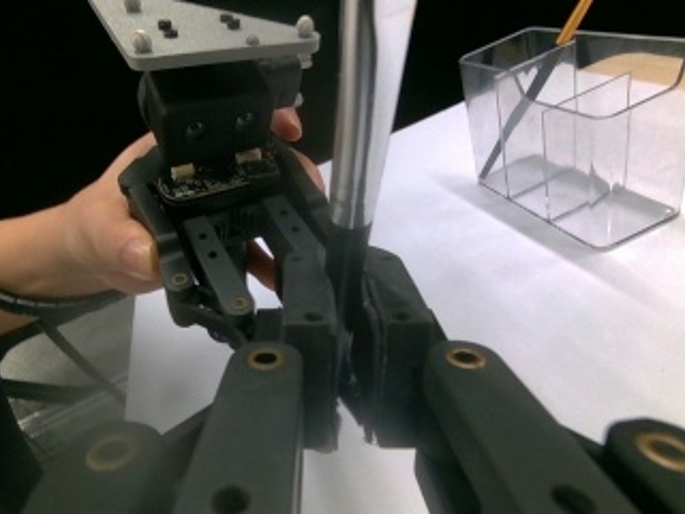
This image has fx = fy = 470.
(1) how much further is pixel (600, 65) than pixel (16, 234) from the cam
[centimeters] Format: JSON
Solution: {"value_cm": 6.9}
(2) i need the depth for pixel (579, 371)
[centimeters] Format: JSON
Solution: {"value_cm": 23.0}
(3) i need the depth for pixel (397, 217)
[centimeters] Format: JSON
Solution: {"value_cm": 38.0}
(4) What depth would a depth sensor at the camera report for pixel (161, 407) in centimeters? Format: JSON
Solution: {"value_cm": 28.7}
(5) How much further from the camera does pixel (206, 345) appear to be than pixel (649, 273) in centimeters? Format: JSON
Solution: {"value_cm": 5.7}
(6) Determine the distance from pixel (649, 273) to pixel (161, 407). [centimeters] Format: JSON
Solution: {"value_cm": 29.4}
